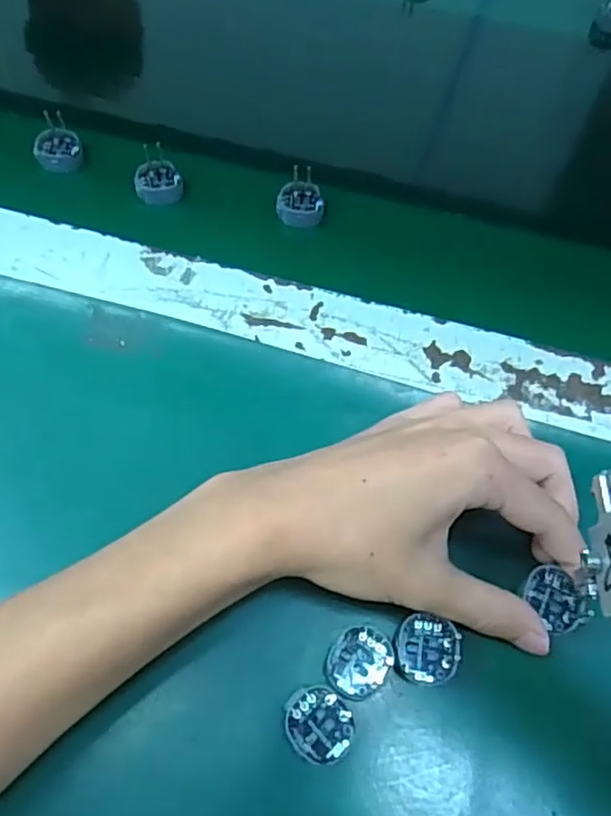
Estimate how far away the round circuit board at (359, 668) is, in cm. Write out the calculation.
Edges: (360, 626), (360, 700)
Real size ≈ 3.1 cm
Size in the image = 700 − 626 = 74 px
Focal length ≈ 620 px
Depth = focal length × real size / size in the image = 620 × 3.1 / 74 = 26.0 cm
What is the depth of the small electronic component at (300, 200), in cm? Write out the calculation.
Edges: (296, 165), (296, 228)
Real size ≈ 3.9 cm
Size in the image = 228 − 165 = 63 px
Depth = focal length × real size / size in the image = 620 × 3.9 / 63 = 38.4 cm
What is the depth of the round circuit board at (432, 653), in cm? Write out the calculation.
Edges: (427, 614), (427, 685)
Real size ≈ 2.9 cm
Size in the image = 685 − 614 = 71 px
Depth = focal length × real size / size in the image = 620 × 2.9 / 71 = 25.3 cm
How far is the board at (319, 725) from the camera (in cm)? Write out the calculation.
Edges: (319, 686), (319, 764)
Real size ≈ 3.1 cm
Size in the image = 764 − 686 = 78 px
Depth = focal length × real size / size in the image = 620 × 3.1 / 78 = 24.6 cm
